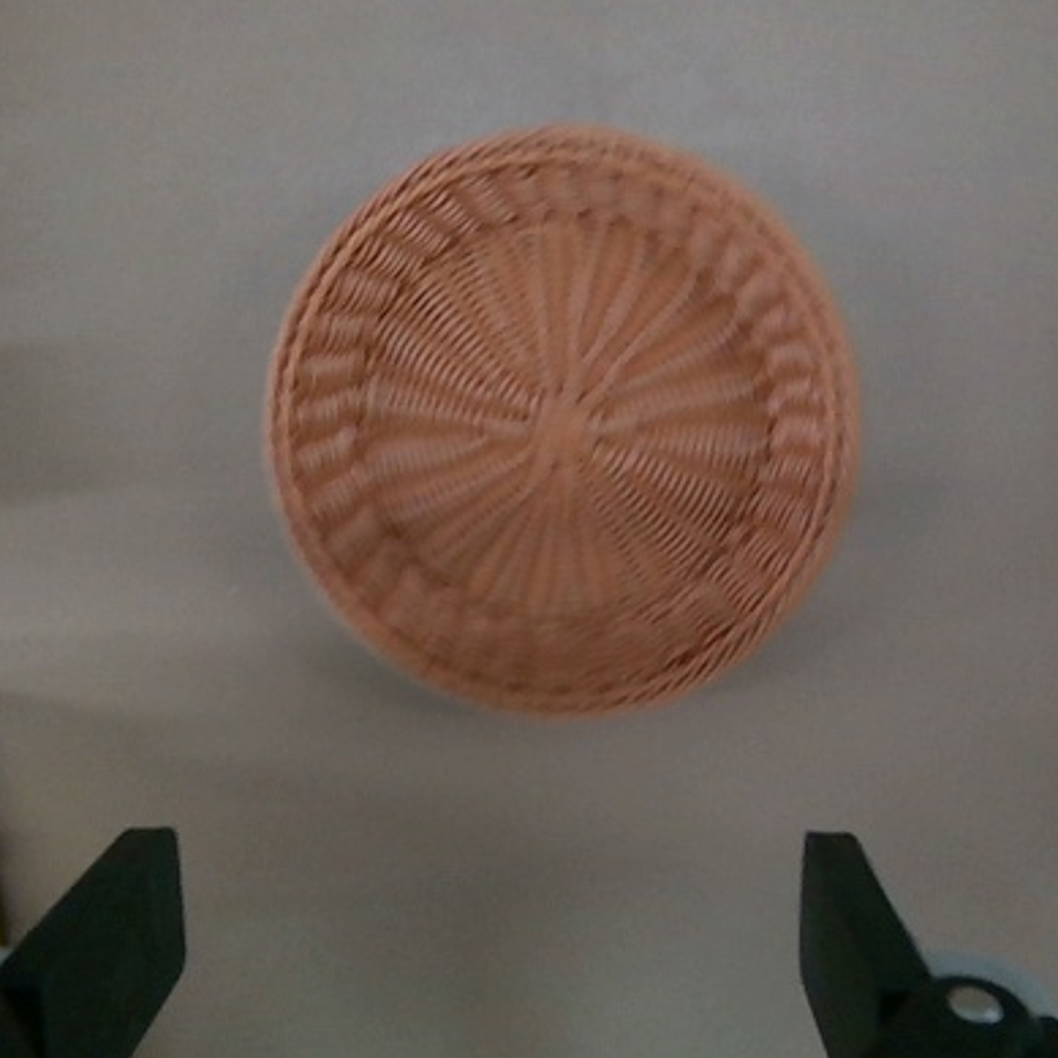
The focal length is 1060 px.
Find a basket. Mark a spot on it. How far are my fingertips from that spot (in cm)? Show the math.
Where the fingertips would meet: pixel (500, 847), depth ≈ 16.3 cm
Basket: pixel (564, 420), depth ≈ 56.2 cm
Ahead = object depth - fingertip depth = 56.2 - 16.3 = 39.9 cm
Right of the fingertips ≈ 0.5 cm
Down from the fingertips ≈ -10.0 cm
Straight-line distance = sqrt(ahead^2 + right^2 + down^2) = sqrt(39.9^2 + 0.5^2 + (-10.0)^2) = 41.1 cm
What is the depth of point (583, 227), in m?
0.542
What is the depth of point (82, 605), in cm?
60.2
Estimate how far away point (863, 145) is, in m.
0.543
